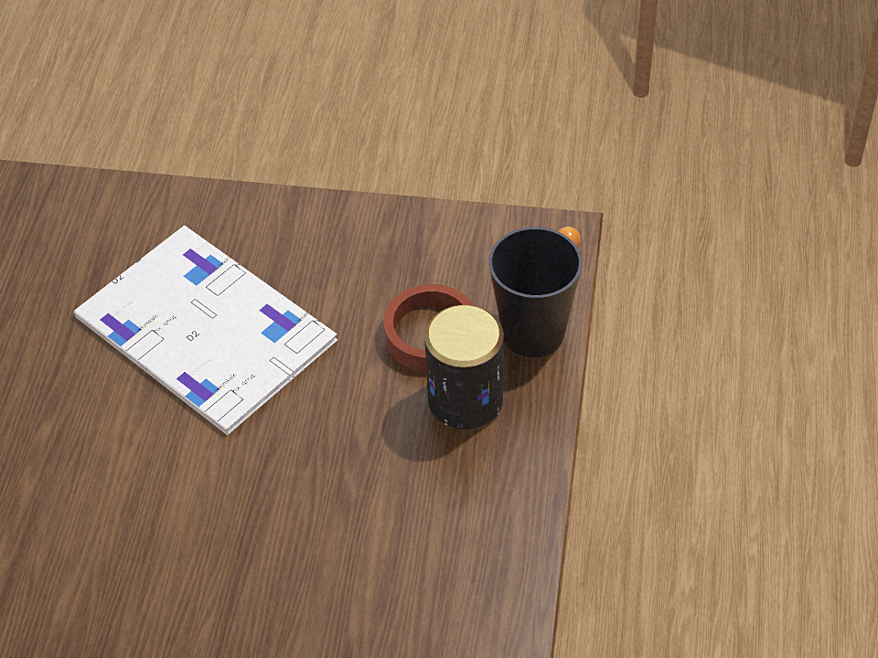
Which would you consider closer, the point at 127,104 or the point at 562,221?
the point at 562,221

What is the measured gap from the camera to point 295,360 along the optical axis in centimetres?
170.6

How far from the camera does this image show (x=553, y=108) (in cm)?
291.9

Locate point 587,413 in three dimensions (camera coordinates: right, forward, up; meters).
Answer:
(0.220, 2.521, -0.125)

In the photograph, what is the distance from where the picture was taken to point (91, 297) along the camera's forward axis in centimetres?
176.3

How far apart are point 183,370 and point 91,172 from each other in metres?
0.314

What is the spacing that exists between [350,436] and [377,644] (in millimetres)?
228

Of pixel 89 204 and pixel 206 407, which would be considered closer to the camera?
pixel 206 407

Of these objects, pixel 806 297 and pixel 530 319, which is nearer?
pixel 530 319

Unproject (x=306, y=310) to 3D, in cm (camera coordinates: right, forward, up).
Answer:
(-13.6, 175.9, 1.9)

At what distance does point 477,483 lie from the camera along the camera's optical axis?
1621 millimetres

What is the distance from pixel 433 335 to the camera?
1594 mm

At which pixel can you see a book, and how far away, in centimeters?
(206, 328), 173.4 centimeters

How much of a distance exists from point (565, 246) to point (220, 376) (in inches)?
14.39

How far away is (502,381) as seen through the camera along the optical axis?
5.387 feet

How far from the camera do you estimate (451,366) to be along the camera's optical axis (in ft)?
5.176

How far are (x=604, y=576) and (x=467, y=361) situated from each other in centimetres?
85.9

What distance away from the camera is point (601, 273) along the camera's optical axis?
268.7 cm
